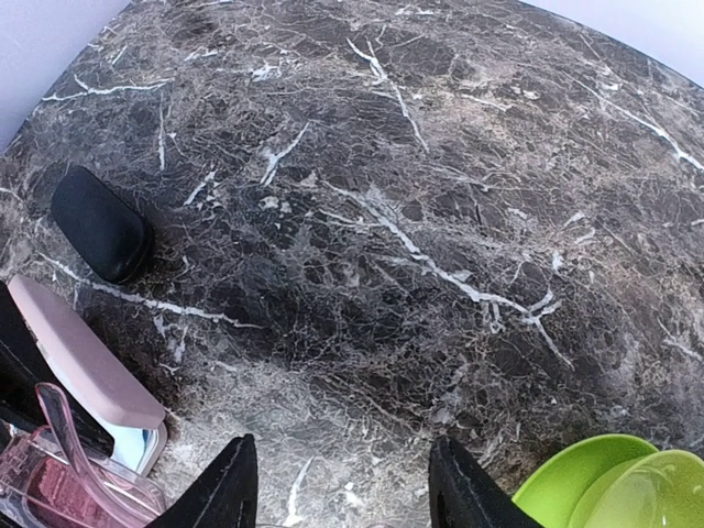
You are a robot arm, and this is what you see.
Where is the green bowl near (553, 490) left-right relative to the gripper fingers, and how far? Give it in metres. Right: 0.136 meters.
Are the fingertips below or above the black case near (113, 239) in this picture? Below.
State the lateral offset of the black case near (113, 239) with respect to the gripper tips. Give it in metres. Left: 0.185 meters.
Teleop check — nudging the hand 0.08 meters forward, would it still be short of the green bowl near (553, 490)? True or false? False.
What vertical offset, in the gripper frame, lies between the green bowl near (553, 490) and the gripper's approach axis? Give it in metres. Down: 0.125 meters.
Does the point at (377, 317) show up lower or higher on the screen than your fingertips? Higher.
